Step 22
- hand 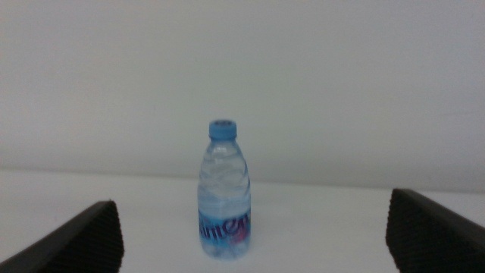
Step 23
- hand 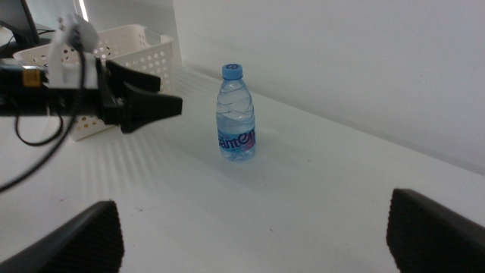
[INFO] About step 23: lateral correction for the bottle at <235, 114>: left 16 millimeters
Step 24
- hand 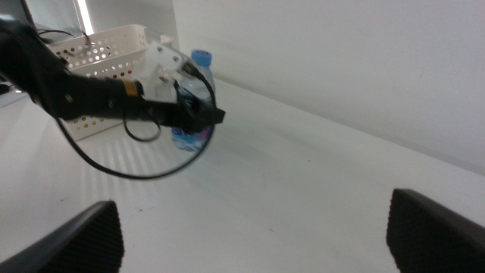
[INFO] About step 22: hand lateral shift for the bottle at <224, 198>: left 25 millimeters
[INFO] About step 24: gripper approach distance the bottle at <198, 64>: 404 millimeters
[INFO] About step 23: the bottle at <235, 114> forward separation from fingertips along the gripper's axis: 423 millimeters
